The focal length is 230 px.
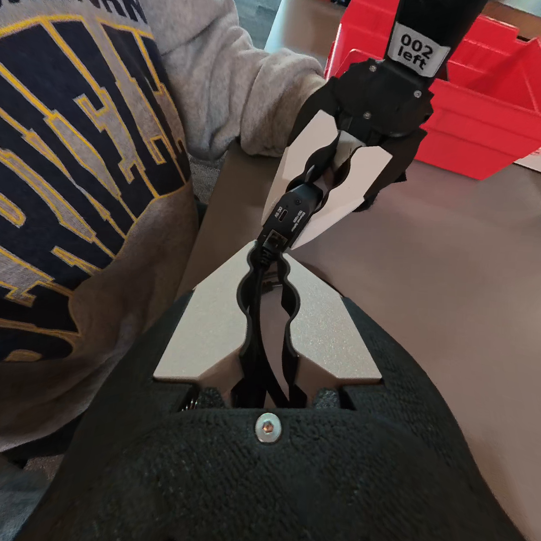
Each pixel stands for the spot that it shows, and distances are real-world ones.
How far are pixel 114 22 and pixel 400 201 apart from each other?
347 mm

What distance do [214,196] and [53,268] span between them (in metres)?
0.166

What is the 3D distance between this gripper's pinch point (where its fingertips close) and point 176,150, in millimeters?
197

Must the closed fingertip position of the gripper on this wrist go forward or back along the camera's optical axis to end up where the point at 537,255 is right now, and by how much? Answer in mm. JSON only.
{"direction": "forward", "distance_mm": 166}

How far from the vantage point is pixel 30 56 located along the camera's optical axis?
0.432ft

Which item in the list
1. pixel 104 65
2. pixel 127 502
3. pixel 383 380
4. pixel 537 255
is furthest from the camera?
pixel 537 255

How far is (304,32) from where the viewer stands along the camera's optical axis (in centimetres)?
44.1

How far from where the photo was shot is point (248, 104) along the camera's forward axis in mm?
261

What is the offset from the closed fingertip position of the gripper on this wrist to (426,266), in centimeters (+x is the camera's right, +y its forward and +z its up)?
(19.5, 13.0, -0.9)

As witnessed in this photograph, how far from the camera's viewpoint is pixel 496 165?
1.056 ft

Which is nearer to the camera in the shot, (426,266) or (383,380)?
(383,380)

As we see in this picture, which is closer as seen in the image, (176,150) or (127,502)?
(127,502)

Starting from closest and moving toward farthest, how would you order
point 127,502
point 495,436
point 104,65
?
point 127,502
point 104,65
point 495,436

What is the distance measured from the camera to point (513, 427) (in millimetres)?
227

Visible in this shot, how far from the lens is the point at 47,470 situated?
64.0 centimetres

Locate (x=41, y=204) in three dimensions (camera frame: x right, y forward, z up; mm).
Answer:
(-151, 149, 44)

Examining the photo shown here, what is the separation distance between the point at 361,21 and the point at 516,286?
18.21 inches

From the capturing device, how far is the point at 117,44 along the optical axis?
0.177m

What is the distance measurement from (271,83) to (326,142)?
0.133 metres

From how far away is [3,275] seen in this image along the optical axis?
0.145 m

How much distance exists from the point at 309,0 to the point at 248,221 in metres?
0.581

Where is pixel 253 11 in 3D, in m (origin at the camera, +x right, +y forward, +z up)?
(-0.131, 1.768, 2.021)

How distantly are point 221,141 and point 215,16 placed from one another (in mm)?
116

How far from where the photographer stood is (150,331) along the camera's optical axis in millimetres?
78

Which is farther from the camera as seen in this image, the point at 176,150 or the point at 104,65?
the point at 176,150

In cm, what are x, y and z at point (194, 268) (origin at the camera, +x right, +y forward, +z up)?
(-7.9, 23.7, 0.2)

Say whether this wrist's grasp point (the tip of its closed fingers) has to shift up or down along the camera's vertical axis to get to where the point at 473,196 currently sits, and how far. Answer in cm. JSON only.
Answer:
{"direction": "up", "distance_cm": 9.9}
